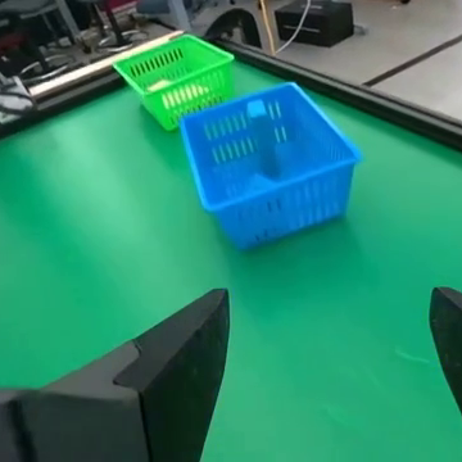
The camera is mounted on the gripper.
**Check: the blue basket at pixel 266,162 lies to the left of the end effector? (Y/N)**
Y

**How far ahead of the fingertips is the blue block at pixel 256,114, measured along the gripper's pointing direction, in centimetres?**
~25.6 centimetres

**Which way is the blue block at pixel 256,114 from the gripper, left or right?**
left

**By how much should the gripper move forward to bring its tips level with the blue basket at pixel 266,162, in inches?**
~10.8 inches

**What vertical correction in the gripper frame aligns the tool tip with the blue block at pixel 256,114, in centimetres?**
2.7 centimetres up

